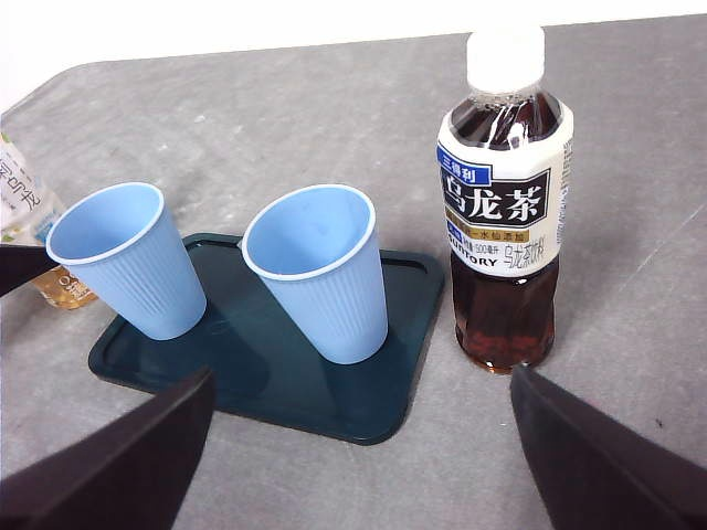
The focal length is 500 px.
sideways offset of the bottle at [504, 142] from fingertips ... right by 58 mm
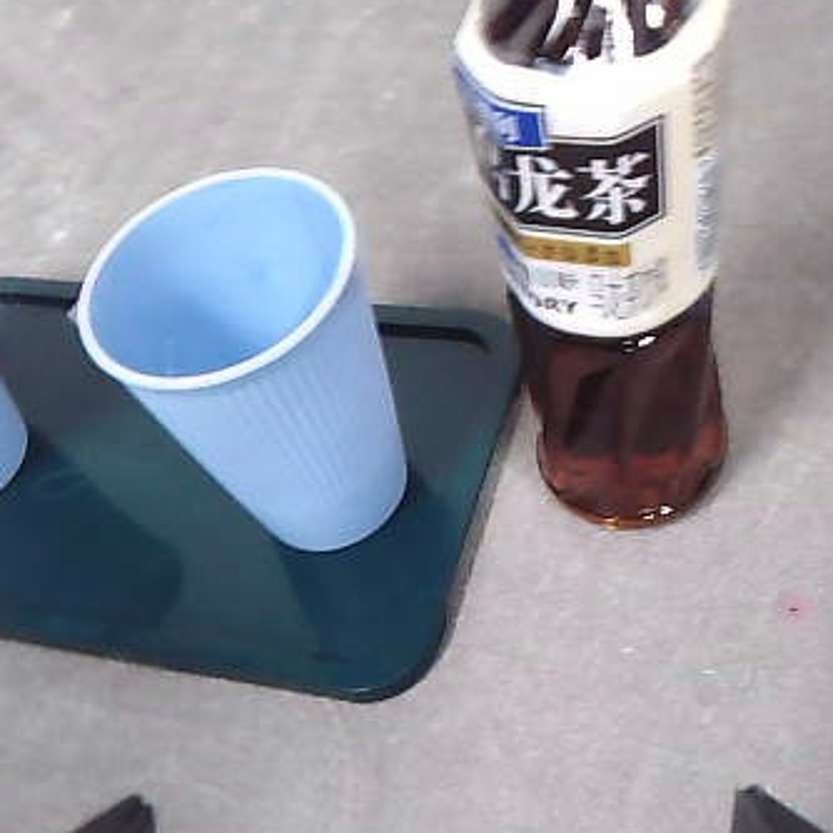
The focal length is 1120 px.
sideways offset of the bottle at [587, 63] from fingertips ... right by 29 mm
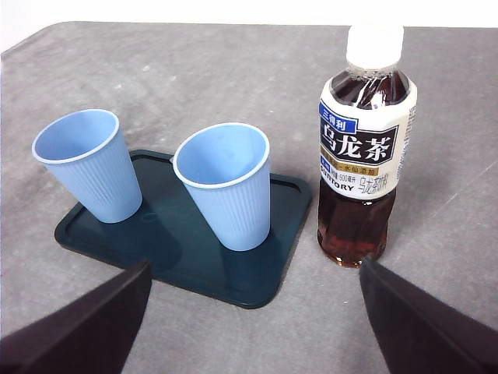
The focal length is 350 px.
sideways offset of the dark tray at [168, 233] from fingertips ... left by 93 mm
